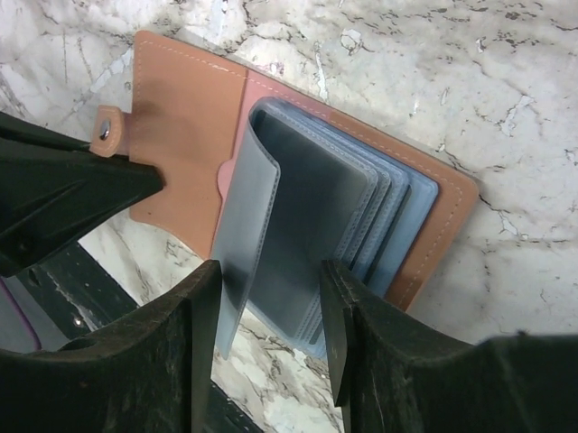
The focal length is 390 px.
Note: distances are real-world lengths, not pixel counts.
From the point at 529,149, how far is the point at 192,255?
0.173 meters

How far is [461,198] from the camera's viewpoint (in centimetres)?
12.5

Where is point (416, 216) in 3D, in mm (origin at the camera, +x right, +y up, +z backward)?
(43, 0, -131)

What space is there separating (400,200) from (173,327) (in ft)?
0.271

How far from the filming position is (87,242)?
0.298 meters

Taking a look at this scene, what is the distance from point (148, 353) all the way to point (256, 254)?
0.063 metres

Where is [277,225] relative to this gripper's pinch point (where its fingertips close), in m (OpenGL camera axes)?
(0.002, 0.016, -0.009)

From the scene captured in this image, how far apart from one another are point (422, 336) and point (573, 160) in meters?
0.074

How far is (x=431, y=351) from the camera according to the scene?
0.218 ft

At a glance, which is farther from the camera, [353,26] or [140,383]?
[353,26]

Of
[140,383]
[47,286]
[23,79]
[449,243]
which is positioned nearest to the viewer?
[140,383]

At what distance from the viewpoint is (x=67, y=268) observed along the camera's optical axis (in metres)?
0.333

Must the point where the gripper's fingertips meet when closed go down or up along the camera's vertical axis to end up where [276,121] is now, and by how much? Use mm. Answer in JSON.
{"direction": "up", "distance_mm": 55}

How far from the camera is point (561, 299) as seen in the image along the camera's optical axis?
12.0 cm

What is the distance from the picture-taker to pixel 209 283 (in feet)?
0.396

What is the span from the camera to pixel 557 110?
4.23 inches

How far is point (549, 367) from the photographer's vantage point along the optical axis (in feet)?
0.105

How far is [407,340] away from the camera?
0.240ft

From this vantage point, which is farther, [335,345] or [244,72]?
[244,72]

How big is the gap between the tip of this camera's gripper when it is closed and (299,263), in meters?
0.013

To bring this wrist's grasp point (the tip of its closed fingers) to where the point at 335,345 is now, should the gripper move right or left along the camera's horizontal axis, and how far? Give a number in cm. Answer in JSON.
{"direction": "right", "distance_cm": 2.0}

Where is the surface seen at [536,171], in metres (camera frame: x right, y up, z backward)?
(0.073, 0.013, -0.114)

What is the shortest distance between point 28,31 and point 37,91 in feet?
0.129

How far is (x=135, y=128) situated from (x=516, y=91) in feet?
0.532

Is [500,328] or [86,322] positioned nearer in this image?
[500,328]

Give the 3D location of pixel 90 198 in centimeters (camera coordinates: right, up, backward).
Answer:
(-9.8, 0.9, -19.3)

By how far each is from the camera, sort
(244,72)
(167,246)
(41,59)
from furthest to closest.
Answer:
(41,59) > (167,246) > (244,72)
